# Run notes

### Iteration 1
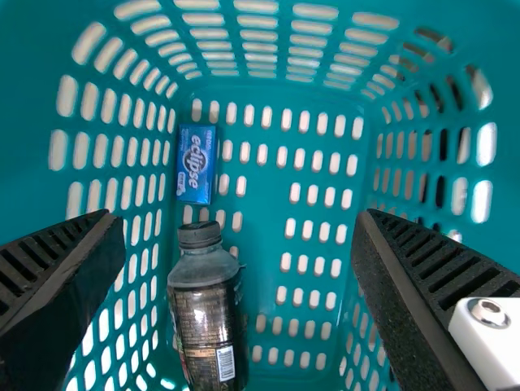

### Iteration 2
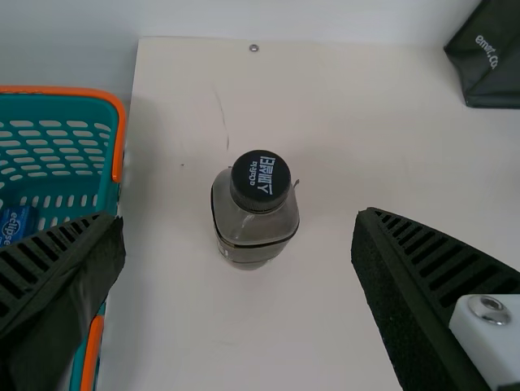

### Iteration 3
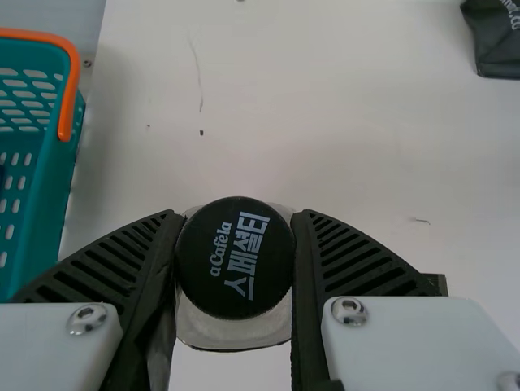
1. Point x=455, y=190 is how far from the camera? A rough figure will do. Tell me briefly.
14 inches from the camera.
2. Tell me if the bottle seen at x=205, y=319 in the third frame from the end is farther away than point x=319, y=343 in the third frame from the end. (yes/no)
No.
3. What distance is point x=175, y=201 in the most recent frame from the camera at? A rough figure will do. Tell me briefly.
About 13 inches from the camera.
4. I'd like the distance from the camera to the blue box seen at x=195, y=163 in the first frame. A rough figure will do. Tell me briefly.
Looks like 12 inches.
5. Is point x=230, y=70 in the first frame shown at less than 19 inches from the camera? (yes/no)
Yes.
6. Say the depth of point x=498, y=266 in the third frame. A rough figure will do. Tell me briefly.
13 inches.
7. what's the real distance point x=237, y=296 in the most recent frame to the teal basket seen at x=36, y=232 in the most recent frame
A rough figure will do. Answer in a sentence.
They're about 9 inches apart.
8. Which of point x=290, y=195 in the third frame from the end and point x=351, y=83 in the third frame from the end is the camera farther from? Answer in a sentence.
The more distant is point x=290, y=195 in the third frame from the end.
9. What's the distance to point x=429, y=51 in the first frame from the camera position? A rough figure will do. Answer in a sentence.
Its depth is about 7 inches.
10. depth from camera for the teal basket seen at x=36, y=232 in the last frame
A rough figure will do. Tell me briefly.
Maybe 10 inches.
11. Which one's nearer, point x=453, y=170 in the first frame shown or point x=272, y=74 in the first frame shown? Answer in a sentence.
Pretty sure it's point x=453, y=170 in the first frame shown.
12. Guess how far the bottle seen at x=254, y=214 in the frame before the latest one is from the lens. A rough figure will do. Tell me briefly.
8 inches from the camera.
